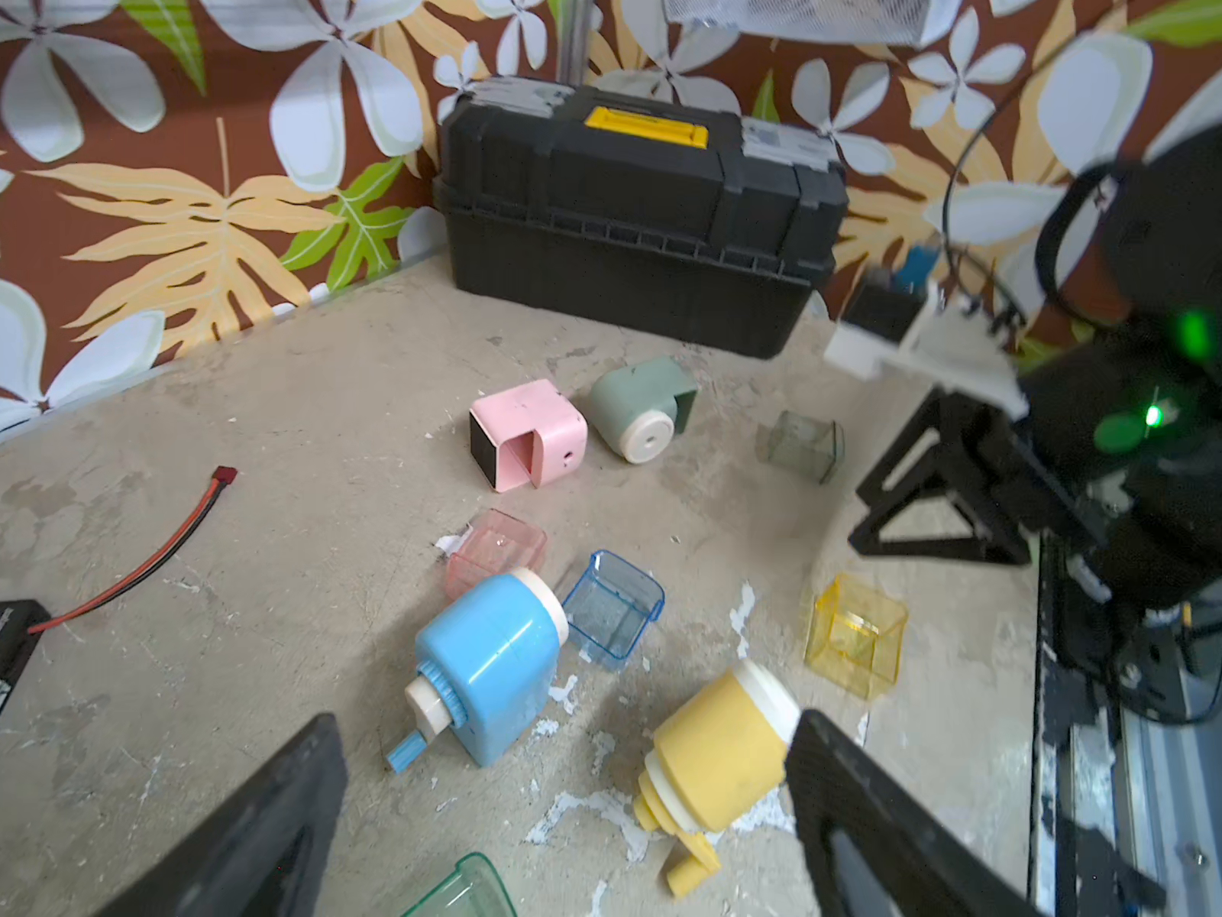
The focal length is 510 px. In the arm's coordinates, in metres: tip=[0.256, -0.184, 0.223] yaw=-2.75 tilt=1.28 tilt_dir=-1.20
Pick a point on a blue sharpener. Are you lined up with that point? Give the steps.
Blue sharpener: pixel (489, 659)
Where the gripper would land if it went straight down: (544, 916)
Offset right in the image ~ -0.031 m
Offset up in the image ~ 0.077 m
Image right, in the arm's axes = (cos(yaw), sin(yaw)) = (cos(-2.75), sin(-2.75)) = (-0.924, -0.382)
Image up, in the arm's axes = (-sin(yaw), cos(yaw)) = (0.382, -0.924)
Move = offset right * image right + offset up * image up = -0.031 * (-0.924, -0.382) + 0.077 * (0.382, -0.924) = (0.058, -0.059) m
New position = tip + move = (0.256, -0.184) + (0.058, -0.059) = (0.314, -0.243) m
Distance to move = sqrt(0.058**2 + (-0.059)**2) = 0.083 m
Lined up (within 0.02 m)? 0.083 >= 0.02, so no
